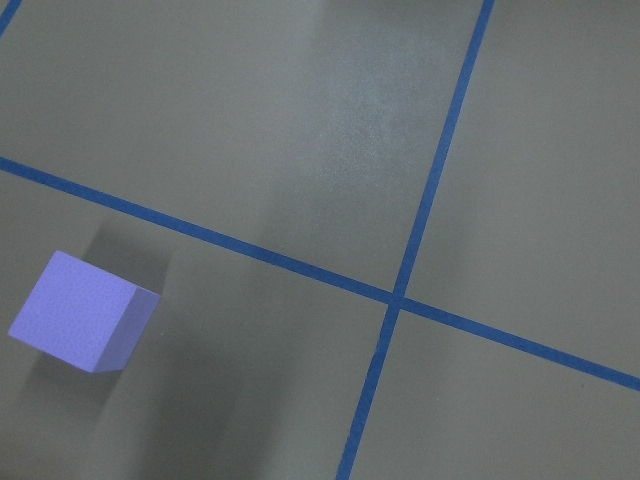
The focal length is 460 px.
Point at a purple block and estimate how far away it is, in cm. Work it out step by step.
Pixel: (83, 315)
Edges: (32, 291), (138, 340)
Size in the image = √((138 − 32)² + (340 − 291)²) = 117 px
True size ≈ 8.0 cm
Depth = focal length × true size ÷ size in the image = 460 × 8.0 ÷ 117 = 31.5 cm
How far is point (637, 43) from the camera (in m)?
0.450
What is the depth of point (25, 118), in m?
0.388
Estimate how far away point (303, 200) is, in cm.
39.2
